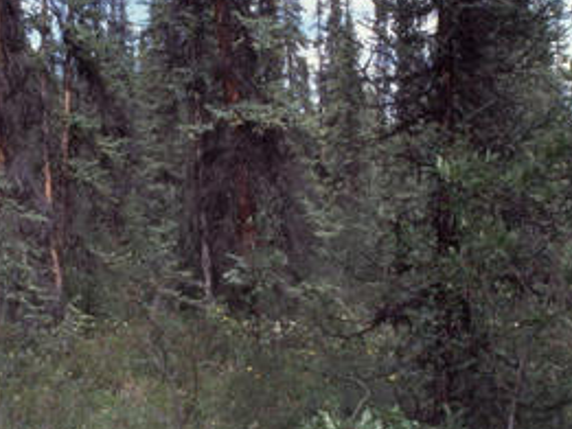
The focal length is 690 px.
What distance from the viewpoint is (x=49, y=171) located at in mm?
12973

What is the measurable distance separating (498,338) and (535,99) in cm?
320

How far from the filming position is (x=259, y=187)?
13270 millimetres

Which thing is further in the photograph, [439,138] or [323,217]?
[323,217]

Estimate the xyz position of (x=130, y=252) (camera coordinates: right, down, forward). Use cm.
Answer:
(-365, 94, 1596)

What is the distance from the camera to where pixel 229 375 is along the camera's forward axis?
10.7m

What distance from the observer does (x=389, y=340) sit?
1260 cm

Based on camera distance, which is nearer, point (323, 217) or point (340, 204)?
point (323, 217)

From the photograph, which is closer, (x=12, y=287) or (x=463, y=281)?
(x=463, y=281)

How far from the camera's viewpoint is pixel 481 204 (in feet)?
16.7

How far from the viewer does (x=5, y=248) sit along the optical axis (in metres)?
11.3

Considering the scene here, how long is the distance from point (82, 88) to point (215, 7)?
4.39 meters

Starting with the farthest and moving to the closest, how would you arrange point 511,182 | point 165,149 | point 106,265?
point 165,149 → point 106,265 → point 511,182

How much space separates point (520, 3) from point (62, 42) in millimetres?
9088

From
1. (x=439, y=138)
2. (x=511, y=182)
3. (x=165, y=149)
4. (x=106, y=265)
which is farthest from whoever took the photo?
(x=165, y=149)

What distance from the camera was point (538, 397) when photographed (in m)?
7.50

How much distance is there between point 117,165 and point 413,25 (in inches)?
438

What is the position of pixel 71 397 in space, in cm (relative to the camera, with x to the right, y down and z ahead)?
(-305, 261, 949)

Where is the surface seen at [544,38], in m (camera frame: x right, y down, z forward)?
(2.85, -1.92, 7.80)

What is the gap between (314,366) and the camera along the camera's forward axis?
440 inches

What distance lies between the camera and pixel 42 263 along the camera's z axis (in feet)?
39.4

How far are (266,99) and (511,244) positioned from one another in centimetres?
959

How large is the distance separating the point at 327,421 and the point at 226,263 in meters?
10.0
